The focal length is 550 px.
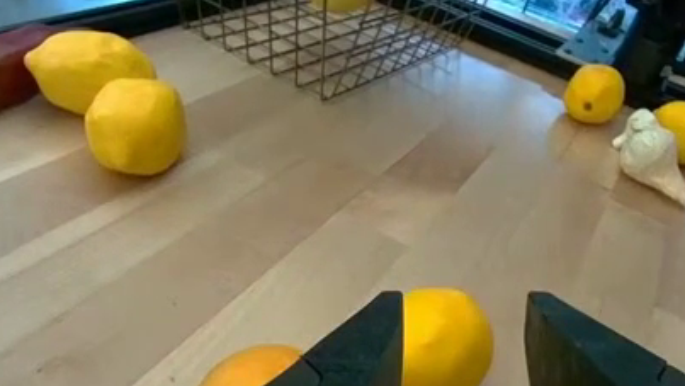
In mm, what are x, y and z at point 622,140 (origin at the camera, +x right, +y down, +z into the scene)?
(226, -43, 425)

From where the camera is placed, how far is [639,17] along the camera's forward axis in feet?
1.726

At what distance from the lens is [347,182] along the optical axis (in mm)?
350

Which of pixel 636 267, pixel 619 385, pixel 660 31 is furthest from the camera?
pixel 660 31

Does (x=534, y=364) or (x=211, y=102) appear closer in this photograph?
(x=534, y=364)

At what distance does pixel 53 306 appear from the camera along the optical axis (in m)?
0.242

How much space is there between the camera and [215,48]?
0.470 meters

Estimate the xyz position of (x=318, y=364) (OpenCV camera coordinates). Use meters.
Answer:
(-0.003, 0.023, 0.073)

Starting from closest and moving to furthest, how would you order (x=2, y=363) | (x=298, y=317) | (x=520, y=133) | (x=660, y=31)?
(x=2, y=363), (x=298, y=317), (x=520, y=133), (x=660, y=31)

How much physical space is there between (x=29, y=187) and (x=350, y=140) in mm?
193

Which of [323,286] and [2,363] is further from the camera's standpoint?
[323,286]

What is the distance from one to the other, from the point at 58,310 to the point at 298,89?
25.1 cm

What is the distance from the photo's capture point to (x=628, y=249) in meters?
0.342

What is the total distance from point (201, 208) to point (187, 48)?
20.2 centimetres

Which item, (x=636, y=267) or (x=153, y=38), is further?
(x=153, y=38)

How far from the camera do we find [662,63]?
0.520 m

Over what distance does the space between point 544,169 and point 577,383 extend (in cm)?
35.6

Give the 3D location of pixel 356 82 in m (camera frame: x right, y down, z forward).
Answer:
(0.013, -0.092, 0.467)

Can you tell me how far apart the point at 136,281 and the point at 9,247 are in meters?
0.059

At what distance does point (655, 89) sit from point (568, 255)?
31.2 cm

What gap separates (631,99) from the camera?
0.541m

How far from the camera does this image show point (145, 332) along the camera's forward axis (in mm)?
238

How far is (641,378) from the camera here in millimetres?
65
